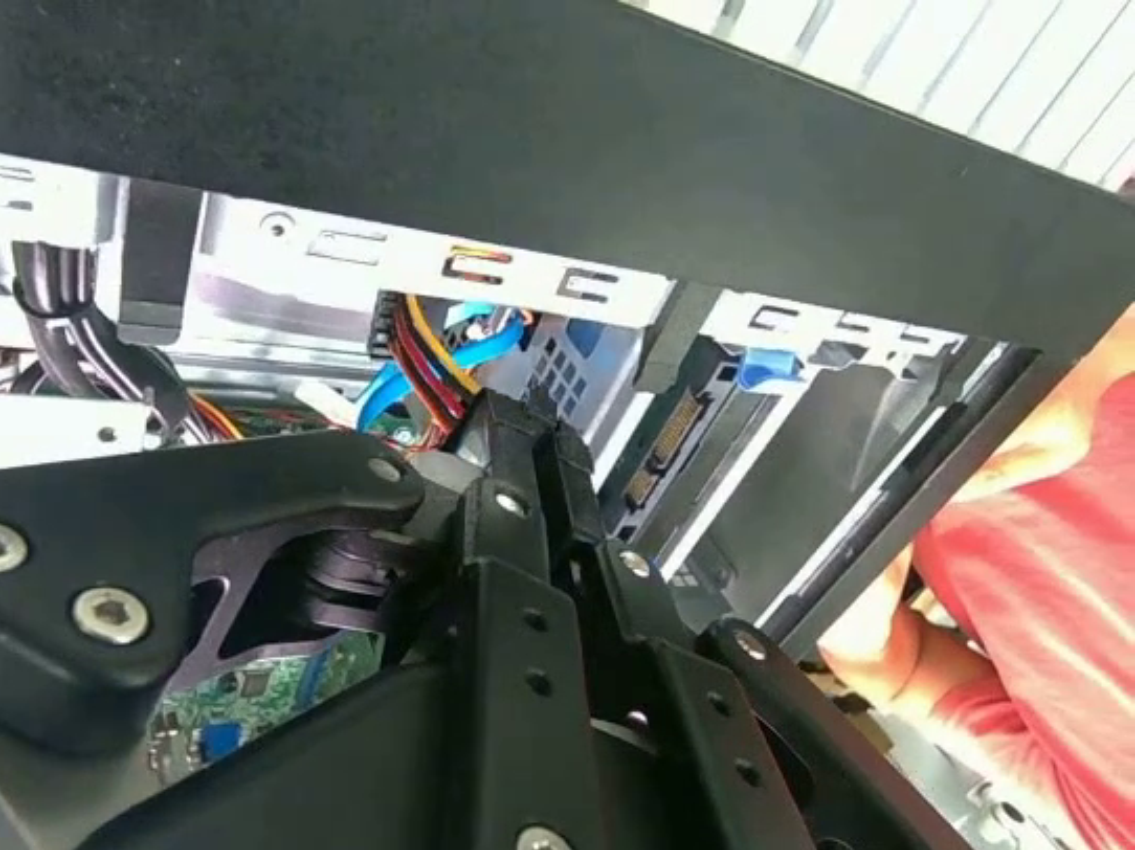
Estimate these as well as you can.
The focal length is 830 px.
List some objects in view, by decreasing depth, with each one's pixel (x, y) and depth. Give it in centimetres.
1. green circuit board: [260, 696], 46.8 cm
2. red and yellow wire: [214, 415], 26.1 cm
3. black cable bundle: [80, 352], 16.0 cm

